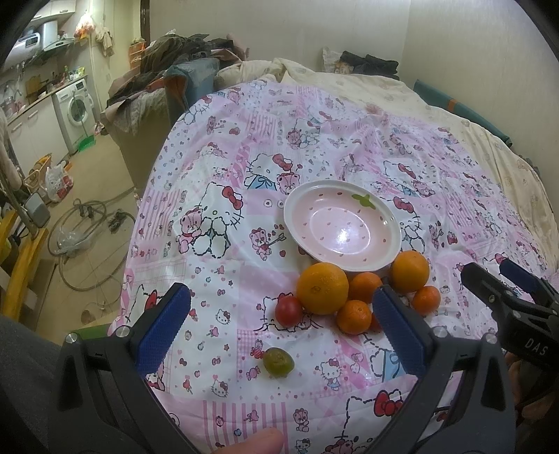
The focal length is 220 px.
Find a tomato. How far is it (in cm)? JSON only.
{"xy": [288, 311], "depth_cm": 22.4}
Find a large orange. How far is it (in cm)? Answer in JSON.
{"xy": [322, 288], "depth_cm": 22.6}
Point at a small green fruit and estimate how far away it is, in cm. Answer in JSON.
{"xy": [278, 361], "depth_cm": 17.7}
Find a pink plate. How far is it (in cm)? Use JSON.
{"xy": [290, 217], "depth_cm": 32.7}
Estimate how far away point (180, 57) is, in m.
0.581
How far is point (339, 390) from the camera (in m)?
0.168
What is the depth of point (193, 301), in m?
0.222
